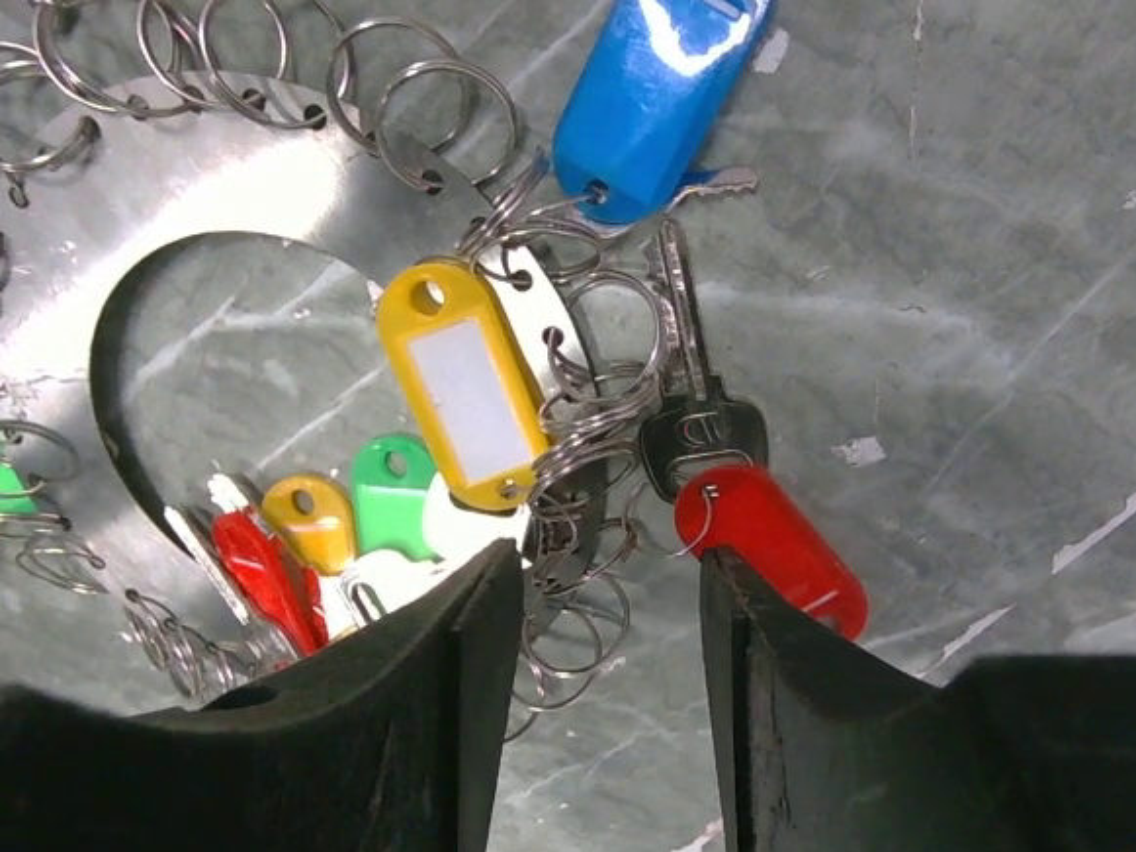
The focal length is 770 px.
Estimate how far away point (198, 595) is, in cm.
19.1
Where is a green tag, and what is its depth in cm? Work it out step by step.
Pixel: (393, 469)
Endpoints: (393, 434), (393, 548)
Apparent span = 548 - 434 = 114 px
Real span: about 2.5 cm
Distance = focal length * real span / apparent span = 770 * 2.5 / 114 = 16.9 cm
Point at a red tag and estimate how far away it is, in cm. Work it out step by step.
Pixel: (732, 507)
Endpoints: (685, 488), (861, 584)
Apparent span = sqrt((861 - 685)^2 + (584 - 488)^2) = 200 px
Real span: about 3.9 cm
Distance = focal length * real span / apparent span = 770 * 3.9 / 200 = 15.0 cm
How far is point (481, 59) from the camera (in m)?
0.129
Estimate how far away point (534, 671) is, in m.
0.180
